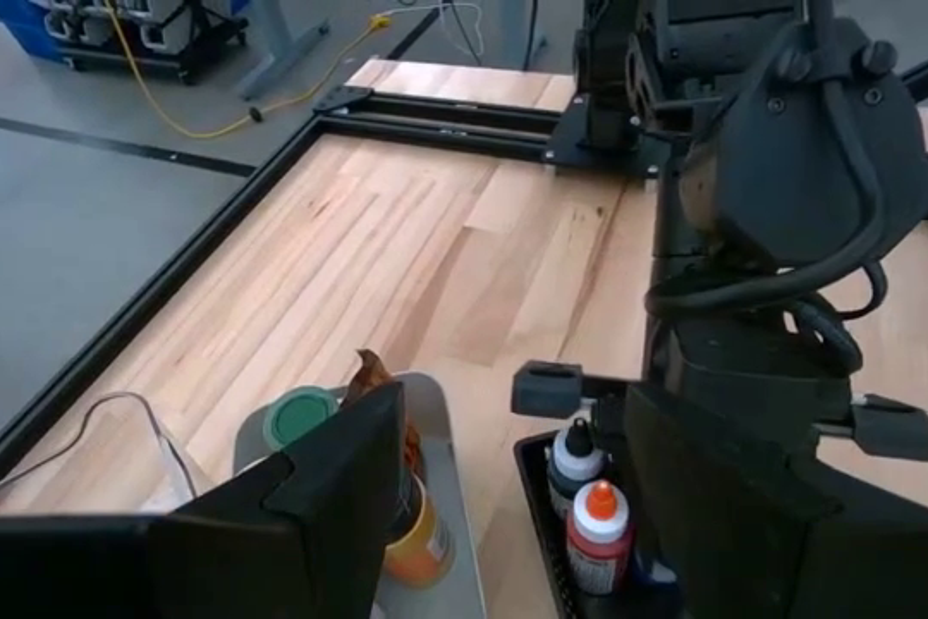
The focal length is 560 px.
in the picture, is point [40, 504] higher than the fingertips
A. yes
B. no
B. no

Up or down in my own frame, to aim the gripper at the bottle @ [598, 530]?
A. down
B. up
A. down

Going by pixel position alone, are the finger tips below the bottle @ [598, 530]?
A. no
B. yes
A. no

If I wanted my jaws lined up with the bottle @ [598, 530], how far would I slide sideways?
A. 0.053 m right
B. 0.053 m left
A. 0.053 m right

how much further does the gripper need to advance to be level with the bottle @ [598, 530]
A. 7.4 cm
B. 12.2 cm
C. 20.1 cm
B. 12.2 cm

